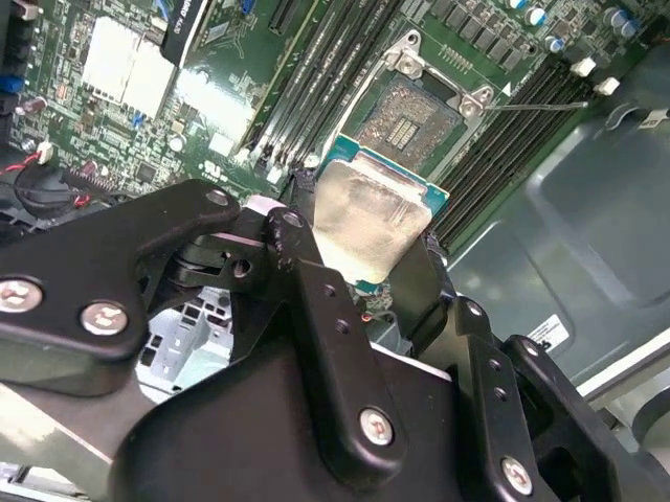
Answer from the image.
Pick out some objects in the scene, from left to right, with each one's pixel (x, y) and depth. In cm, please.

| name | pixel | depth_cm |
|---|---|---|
| red black wire | [30, 175] | 27.7 |
| green motherboard | [262, 90] | 25.0 |
| metal CPU socket | [407, 122] | 25.6 |
| black RAM slot | [501, 156] | 27.0 |

